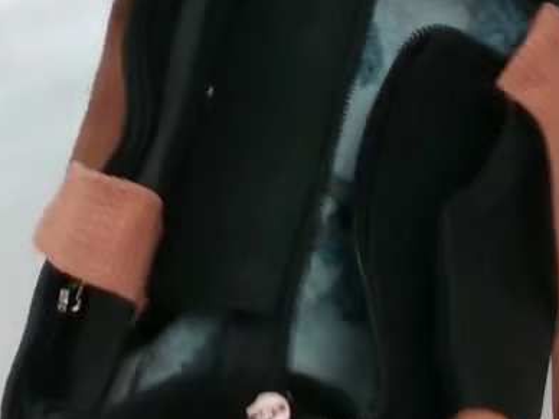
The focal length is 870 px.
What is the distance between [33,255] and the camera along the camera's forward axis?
0.54m

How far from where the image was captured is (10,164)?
614 mm

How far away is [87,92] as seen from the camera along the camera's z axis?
0.68 metres

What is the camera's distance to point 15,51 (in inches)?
28.93

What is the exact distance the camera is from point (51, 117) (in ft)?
2.15

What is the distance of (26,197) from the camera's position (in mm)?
585

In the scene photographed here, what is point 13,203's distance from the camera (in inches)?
22.85

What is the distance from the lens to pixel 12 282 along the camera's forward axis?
1.724 feet

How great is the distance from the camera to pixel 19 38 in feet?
2.47
